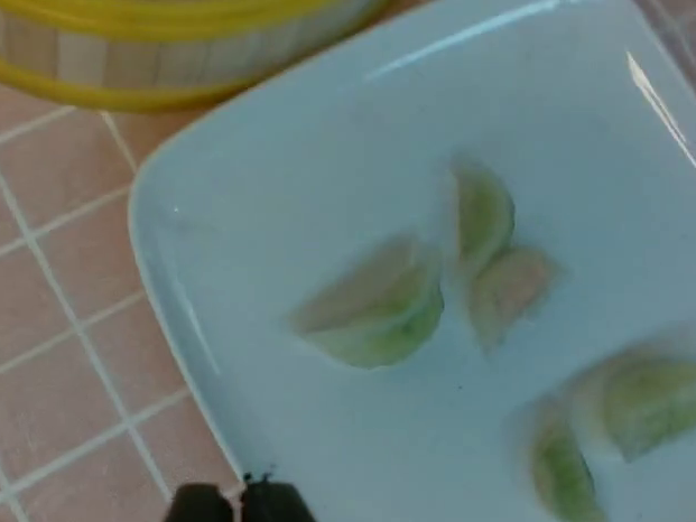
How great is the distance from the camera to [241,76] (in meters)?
0.38

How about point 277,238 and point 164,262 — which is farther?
point 277,238

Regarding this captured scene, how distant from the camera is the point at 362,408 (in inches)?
14.83

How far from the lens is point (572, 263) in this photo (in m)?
0.42

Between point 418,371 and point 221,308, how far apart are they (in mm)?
79

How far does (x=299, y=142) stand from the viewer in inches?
15.58

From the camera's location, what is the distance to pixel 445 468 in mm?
380

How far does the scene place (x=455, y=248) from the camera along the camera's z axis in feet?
1.33

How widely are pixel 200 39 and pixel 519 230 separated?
152 mm

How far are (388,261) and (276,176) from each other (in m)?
0.05

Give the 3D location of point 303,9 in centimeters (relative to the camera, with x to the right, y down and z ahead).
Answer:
(-1.6, -8.6, 35.0)

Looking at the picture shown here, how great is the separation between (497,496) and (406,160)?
13.4 cm

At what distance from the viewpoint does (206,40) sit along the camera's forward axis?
34.4 centimetres

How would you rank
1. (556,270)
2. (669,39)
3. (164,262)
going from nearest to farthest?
(164,262), (556,270), (669,39)

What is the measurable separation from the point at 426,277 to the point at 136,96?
5.10 inches

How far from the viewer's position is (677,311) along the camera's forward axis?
0.43 metres

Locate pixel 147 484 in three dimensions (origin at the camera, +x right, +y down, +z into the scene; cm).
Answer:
(-7.1, 7.9, 35.1)

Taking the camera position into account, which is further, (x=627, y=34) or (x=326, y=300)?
(x=627, y=34)

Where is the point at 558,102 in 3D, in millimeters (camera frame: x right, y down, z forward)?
(86, -65, 438)

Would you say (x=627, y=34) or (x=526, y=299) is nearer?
(x=526, y=299)

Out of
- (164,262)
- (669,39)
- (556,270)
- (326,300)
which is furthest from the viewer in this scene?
(669,39)

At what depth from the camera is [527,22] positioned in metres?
0.43

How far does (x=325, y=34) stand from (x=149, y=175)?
0.09 m
